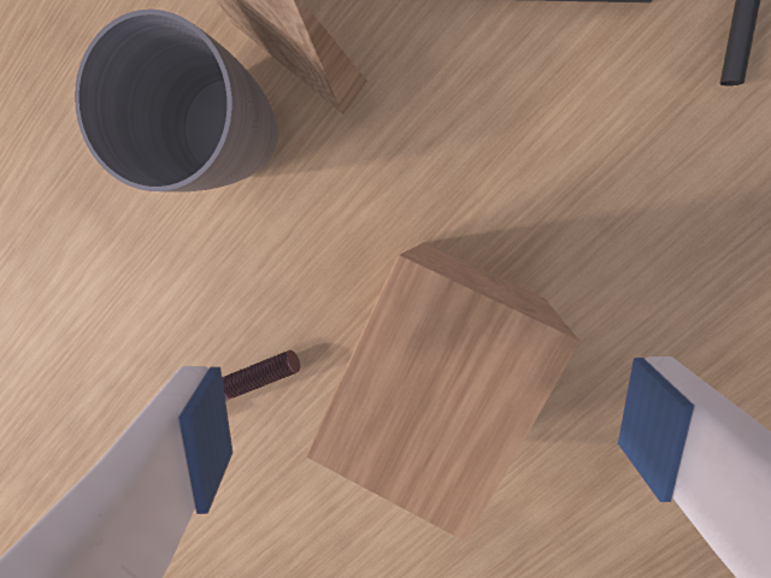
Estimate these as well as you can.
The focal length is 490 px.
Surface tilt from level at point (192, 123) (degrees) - 2°
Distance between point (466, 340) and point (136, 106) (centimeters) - 13.9 centimetres
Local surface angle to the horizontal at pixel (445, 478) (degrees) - 0°
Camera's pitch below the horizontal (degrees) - 77°
